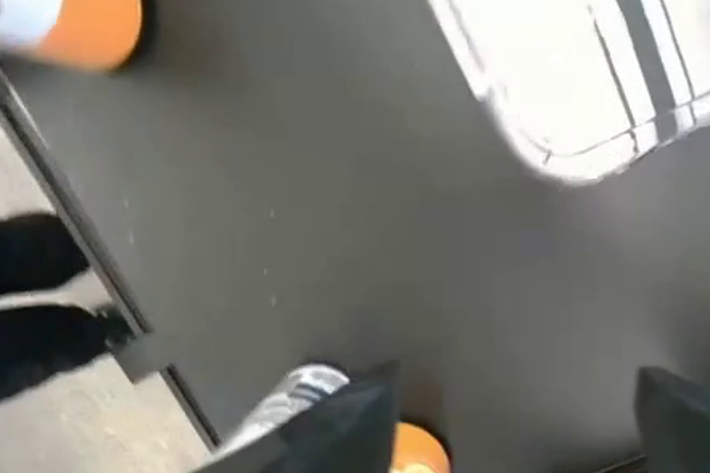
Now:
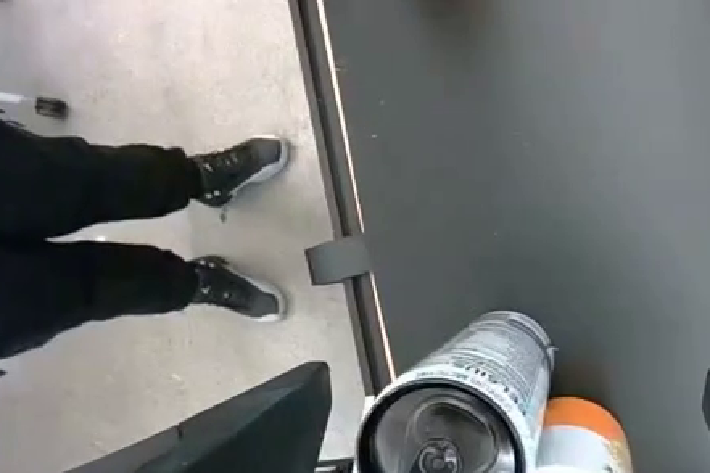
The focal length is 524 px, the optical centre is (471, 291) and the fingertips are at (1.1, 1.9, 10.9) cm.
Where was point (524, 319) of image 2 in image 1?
[316, 375]
